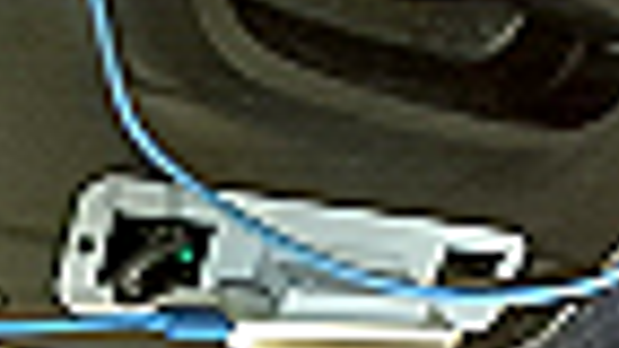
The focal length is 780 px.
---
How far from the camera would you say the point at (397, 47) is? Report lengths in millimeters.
roughly 334 mm

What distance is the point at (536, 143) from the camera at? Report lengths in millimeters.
roughly 312 mm

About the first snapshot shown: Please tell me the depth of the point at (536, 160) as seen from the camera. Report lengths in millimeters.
roughly 348 mm

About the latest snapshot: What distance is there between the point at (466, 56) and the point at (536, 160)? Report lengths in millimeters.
roughly 57 mm

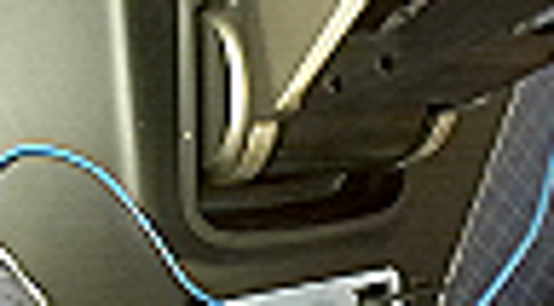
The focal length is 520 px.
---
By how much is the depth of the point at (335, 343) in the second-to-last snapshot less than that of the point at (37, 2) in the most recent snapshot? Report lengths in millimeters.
50 mm

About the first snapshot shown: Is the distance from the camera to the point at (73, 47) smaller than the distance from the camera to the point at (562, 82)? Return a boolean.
true

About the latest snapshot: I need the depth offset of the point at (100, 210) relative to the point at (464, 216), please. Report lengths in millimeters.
roughly -178 mm

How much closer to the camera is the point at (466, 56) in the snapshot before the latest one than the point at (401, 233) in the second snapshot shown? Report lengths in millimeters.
110 mm

